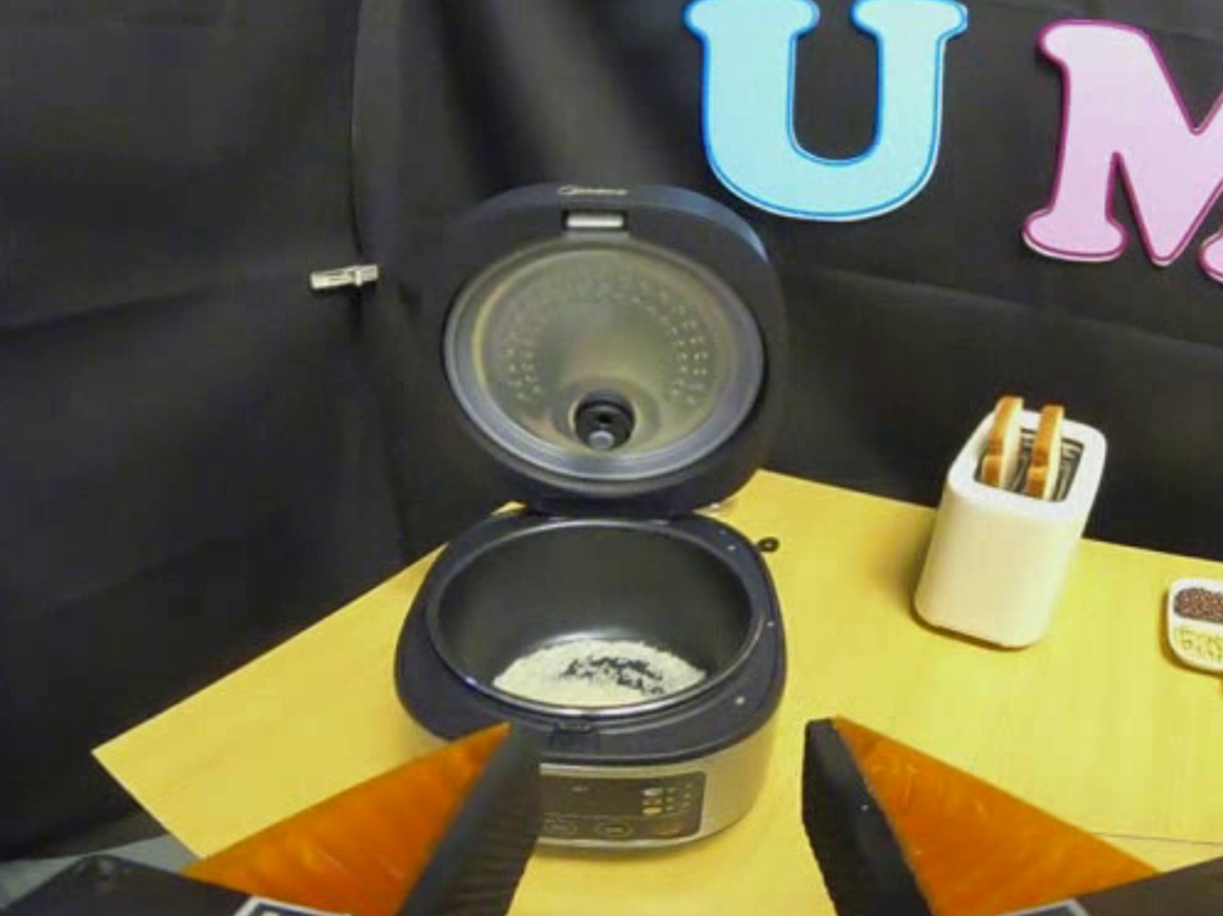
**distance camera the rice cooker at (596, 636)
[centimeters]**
Approximately 54.3 centimeters.

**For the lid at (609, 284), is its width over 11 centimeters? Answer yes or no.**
Yes

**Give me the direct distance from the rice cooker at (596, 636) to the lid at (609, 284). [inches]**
About 11.2 inches, straight-line.

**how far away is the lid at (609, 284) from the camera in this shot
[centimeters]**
47.0 centimeters or so.

